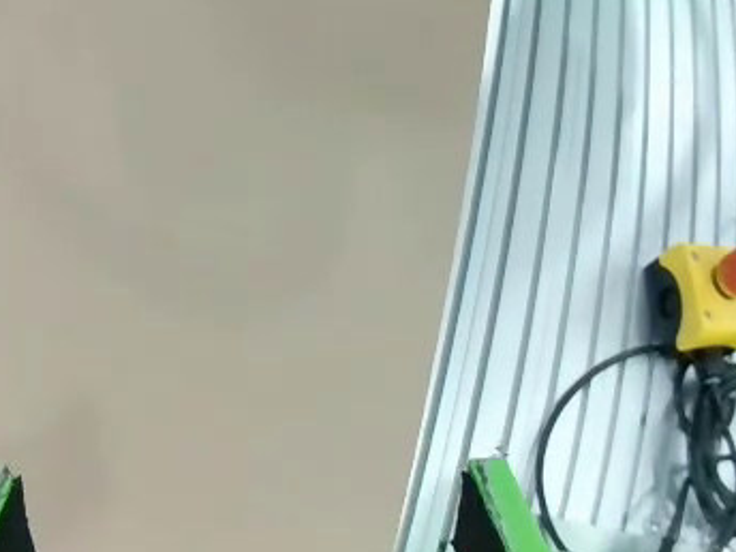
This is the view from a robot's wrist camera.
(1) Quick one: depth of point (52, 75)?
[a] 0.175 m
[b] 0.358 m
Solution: [b] 0.358 m
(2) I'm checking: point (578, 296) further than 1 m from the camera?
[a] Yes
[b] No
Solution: [b] No
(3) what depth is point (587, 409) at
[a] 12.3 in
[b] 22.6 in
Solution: [b] 22.6 in
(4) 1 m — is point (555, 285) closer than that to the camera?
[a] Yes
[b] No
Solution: [a] Yes
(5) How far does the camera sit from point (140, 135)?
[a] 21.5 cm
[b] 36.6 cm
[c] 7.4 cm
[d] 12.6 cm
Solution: [b] 36.6 cm
